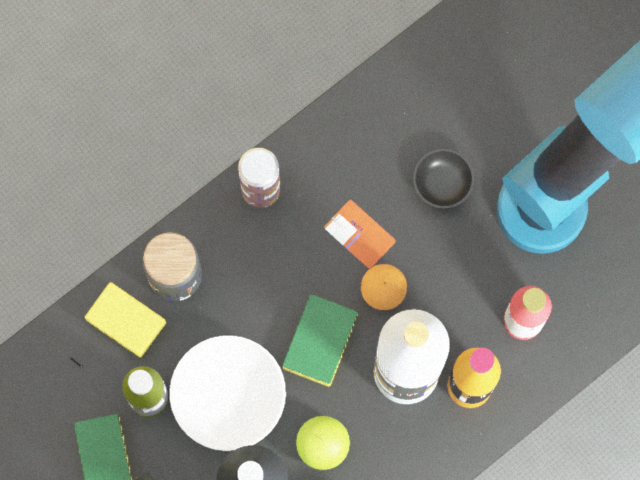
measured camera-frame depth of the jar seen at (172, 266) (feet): 9.5
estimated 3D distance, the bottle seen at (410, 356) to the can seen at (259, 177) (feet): 1.1
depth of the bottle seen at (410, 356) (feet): 8.9
